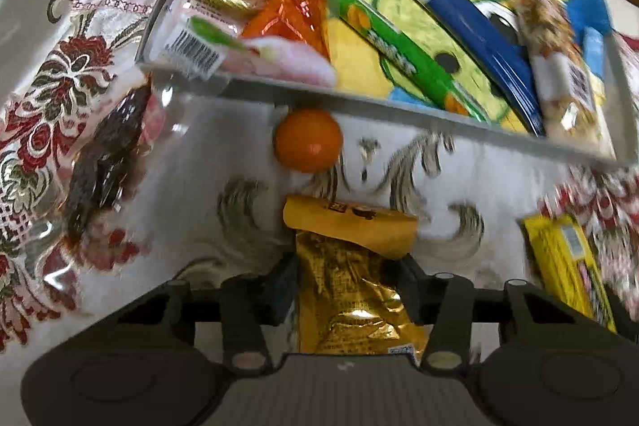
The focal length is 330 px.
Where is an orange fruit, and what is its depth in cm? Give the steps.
Location: (308, 139)
Endpoints: (274, 140), (342, 140)
Size in the image = 342 - 274 = 68 px
Physical size ~ 3.4 cm
Depth = focal length * physical size / size in the image = 330 * 3.4 / 68 = 16.5 cm
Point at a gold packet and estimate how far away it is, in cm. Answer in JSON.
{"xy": [348, 312], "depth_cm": 13.2}
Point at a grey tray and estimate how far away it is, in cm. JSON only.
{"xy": [228, 86], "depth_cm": 15.1}
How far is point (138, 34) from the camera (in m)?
0.170
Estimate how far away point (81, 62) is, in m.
0.148
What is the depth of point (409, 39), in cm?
18.5
